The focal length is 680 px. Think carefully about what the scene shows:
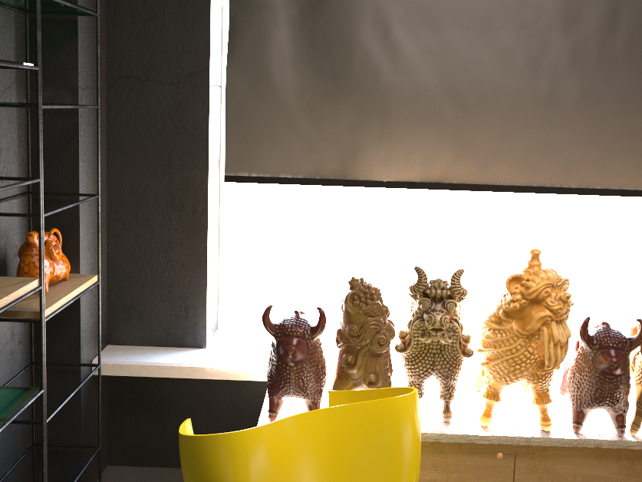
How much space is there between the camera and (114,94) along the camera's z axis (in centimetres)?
285

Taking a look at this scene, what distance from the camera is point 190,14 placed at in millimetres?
2771

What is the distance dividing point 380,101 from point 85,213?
1.27 meters

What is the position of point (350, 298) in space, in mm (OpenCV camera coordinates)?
(99, 191, 2306)

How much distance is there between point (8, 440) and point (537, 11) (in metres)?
2.65

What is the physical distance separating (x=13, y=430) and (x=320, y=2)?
204 centimetres

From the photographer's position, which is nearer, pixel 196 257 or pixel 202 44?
pixel 202 44

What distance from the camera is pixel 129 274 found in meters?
3.00

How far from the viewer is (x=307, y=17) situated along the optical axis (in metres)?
2.76

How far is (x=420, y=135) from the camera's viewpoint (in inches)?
111

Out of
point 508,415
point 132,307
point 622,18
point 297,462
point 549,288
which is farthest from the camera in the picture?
point 132,307

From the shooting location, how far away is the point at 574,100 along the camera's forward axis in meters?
2.78

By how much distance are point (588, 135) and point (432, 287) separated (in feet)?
3.58

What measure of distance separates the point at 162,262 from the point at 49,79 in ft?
2.91

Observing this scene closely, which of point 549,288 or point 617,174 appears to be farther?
point 617,174

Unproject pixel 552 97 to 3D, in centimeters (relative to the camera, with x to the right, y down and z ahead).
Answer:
(97, -60, 278)

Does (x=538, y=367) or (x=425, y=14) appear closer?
(x=538, y=367)

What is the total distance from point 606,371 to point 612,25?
142cm

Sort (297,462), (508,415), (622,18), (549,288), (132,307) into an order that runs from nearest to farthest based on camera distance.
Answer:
(297,462) → (549,288) → (508,415) → (622,18) → (132,307)

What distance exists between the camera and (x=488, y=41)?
9.03 ft

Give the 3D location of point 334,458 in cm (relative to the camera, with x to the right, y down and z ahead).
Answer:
(4, 55, 177)

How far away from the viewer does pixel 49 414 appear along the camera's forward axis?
281 centimetres

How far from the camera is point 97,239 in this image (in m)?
2.63
